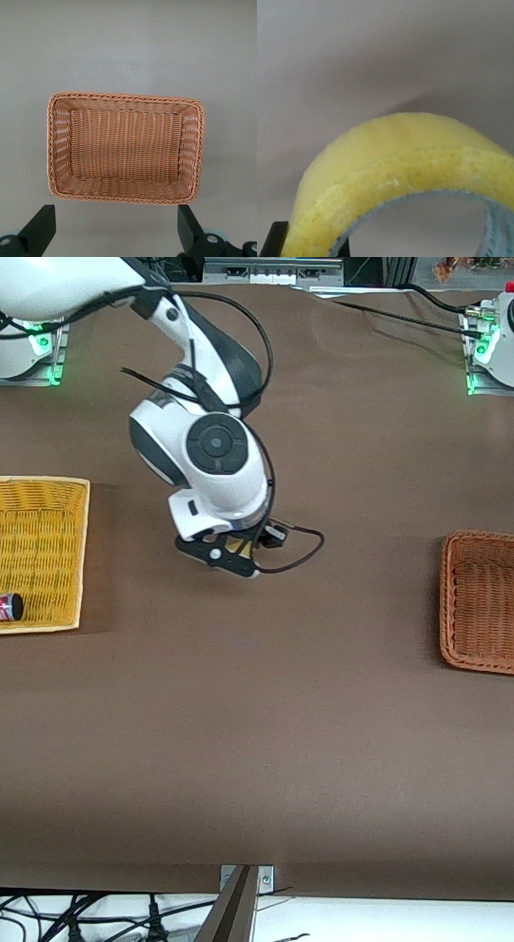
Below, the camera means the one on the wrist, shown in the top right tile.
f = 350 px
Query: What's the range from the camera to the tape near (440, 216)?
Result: 269mm.
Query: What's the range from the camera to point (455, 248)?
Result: 277mm.
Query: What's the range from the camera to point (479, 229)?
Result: 274mm.
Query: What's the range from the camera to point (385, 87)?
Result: 238mm.
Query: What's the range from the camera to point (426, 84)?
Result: 239mm.
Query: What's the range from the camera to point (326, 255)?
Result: 119mm.
